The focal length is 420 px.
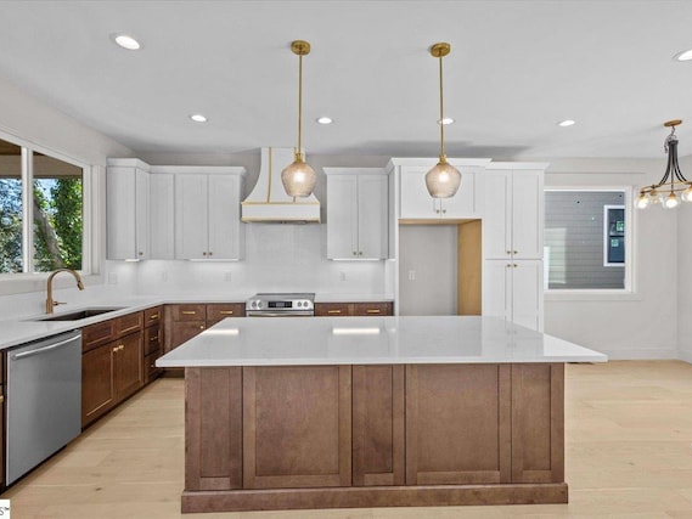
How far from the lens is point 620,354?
535 centimetres

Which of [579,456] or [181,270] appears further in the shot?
[181,270]

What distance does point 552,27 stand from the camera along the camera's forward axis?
2307mm

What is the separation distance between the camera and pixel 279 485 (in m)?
2.11

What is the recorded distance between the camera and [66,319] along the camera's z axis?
3416mm

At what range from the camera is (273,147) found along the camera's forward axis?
184 inches

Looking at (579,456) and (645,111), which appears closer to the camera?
(579,456)

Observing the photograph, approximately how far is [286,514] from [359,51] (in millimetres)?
2600

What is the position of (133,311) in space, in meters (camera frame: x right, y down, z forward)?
(-1.91, 0.47, 3.74)

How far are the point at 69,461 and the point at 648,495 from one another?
3432 mm

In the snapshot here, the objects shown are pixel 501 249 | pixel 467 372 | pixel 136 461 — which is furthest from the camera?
pixel 501 249

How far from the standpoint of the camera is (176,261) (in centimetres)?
501

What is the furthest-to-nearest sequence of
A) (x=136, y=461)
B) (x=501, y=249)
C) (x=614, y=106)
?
(x=501, y=249)
(x=614, y=106)
(x=136, y=461)

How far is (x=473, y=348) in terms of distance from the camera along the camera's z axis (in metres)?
2.09

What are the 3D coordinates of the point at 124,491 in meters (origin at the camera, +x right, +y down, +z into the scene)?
(-1.24, 1.30, 2.33)

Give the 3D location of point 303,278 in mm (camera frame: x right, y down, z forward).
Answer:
(-521, 237, 5109)

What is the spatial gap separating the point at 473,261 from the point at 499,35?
2.74m

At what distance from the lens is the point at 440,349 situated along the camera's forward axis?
2072 mm

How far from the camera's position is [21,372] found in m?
2.29

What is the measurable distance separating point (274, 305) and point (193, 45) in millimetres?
2599

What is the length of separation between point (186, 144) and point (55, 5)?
2.54 metres

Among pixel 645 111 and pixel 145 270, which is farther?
pixel 145 270

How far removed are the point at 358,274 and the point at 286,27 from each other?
3.23 metres
